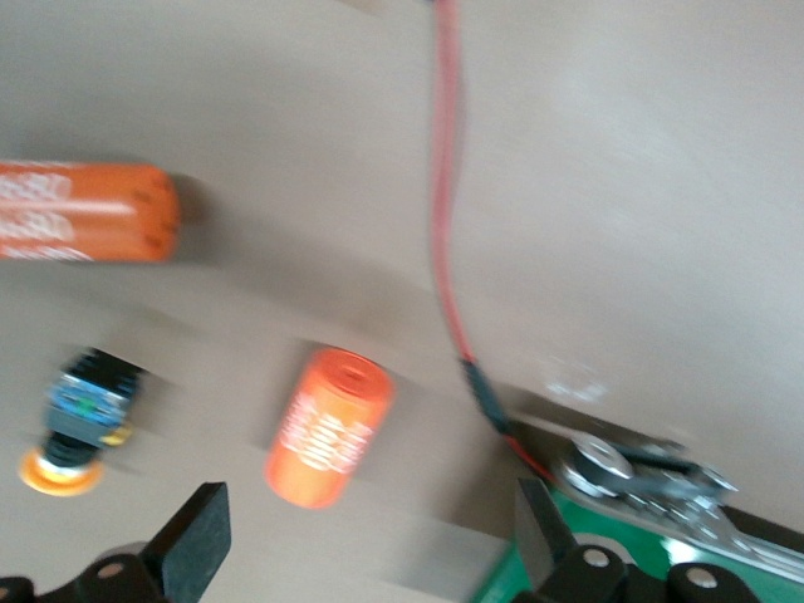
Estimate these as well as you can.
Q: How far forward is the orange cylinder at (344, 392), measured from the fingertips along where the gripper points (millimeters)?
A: Something like 88 mm.
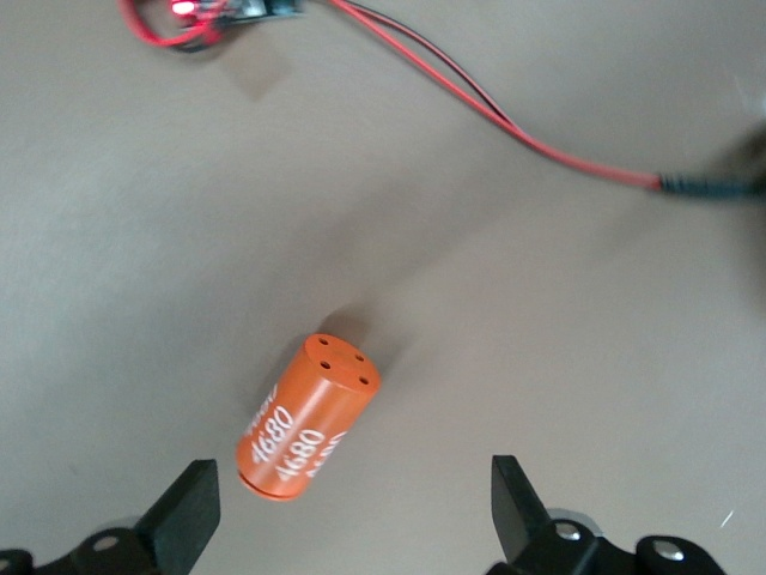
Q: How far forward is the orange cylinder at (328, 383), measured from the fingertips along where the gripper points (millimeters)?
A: Something like 54 mm.
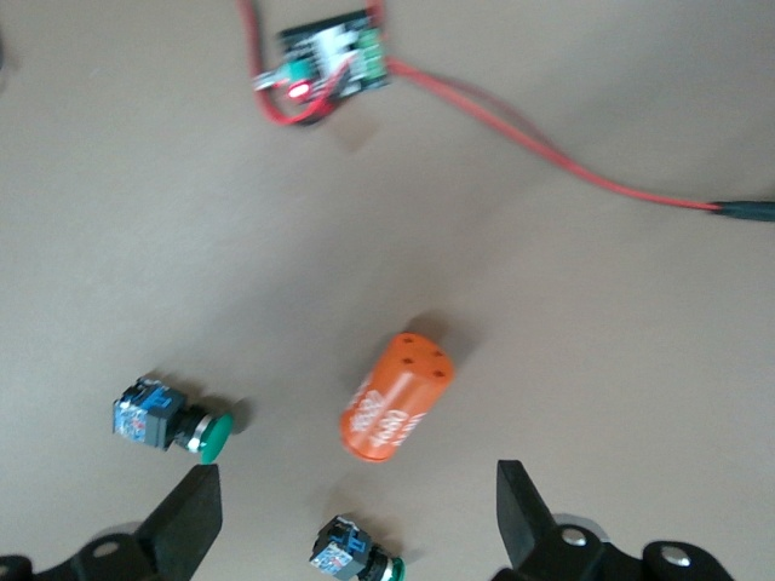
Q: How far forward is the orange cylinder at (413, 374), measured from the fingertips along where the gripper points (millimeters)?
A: Something like 113 mm.
